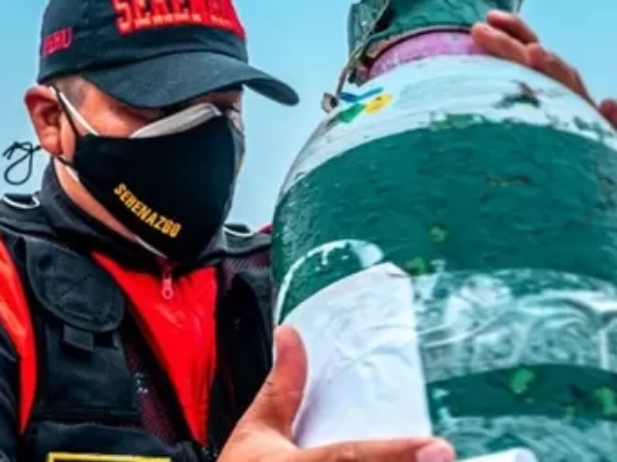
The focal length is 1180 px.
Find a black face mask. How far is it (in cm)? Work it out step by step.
Location: (163, 178)
Opposite edges: (73, 156), (230, 194)
Apparent size = sqrt((230 - 73)^2 + (194 - 156)^2) = 162 px
True size: about 14.0 cm
Distance = focal length * true size / apparent size = 1180 * 14.0 / 162 = 102.0 cm
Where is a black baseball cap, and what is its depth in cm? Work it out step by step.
Location: (149, 31)
Opposite edges: (46, 8), (295, 93)
Apparent size = sqrt((295 - 46)^2 + (93 - 8)^2) = 263 px
True size: about 22.9 cm
Distance = focal length * true size / apparent size = 1180 * 22.9 / 263 = 102.7 cm
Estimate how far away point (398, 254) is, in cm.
86.9
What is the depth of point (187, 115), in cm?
101.2
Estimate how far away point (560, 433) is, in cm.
84.0
